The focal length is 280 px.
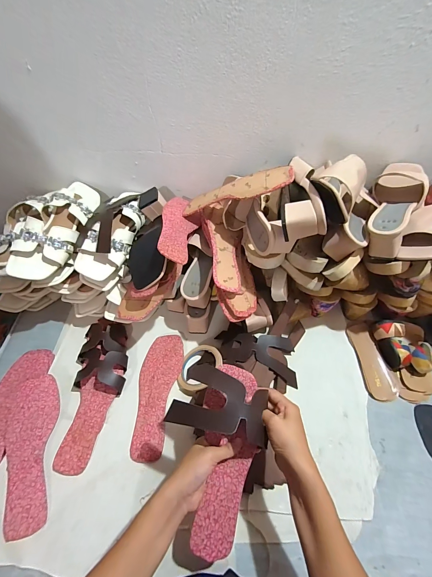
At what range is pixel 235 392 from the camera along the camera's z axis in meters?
0.375

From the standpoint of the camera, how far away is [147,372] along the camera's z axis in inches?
22.91

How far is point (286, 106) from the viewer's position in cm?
51.3

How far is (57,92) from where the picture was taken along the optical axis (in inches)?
19.97

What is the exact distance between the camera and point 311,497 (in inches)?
12.88

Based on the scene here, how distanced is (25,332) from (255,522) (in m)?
0.606

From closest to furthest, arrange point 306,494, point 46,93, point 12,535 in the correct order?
point 306,494 → point 12,535 → point 46,93

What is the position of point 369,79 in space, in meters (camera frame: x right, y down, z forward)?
(0.263, -0.357, 0.474)

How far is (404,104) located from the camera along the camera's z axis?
1.648 ft

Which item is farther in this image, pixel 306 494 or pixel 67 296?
pixel 67 296

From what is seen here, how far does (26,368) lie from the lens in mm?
562

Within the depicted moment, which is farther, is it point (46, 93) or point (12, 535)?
point (46, 93)

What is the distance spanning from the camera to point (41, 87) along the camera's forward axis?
0.499 m

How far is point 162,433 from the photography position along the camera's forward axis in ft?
1.691

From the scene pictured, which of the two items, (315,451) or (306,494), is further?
(315,451)

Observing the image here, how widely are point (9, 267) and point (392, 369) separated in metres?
0.785

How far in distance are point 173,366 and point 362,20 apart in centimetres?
66.8

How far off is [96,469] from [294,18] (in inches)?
31.28

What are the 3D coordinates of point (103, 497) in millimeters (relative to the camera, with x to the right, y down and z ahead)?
(-188, 349, 463)

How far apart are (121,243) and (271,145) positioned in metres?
0.366

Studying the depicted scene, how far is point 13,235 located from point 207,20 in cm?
50.7

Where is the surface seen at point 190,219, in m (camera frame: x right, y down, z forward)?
(-0.056, -0.153, 0.610)

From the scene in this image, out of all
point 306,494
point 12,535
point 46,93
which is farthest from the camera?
point 46,93
